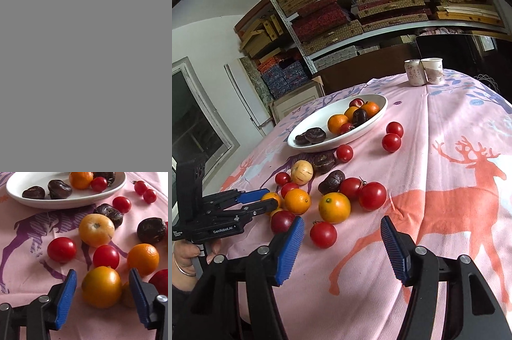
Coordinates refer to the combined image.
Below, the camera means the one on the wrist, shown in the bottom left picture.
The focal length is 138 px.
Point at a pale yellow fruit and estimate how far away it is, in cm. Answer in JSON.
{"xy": [96, 230], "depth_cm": 15.9}
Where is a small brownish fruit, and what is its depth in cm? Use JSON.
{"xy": [127, 296], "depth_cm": 11.8}
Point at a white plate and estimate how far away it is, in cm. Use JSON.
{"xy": [32, 173], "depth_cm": 28.6}
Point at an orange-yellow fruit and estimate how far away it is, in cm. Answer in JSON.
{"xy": [101, 287], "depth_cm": 11.0}
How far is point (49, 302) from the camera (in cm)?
7.3
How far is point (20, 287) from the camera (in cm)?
12.7
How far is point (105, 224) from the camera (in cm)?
16.3
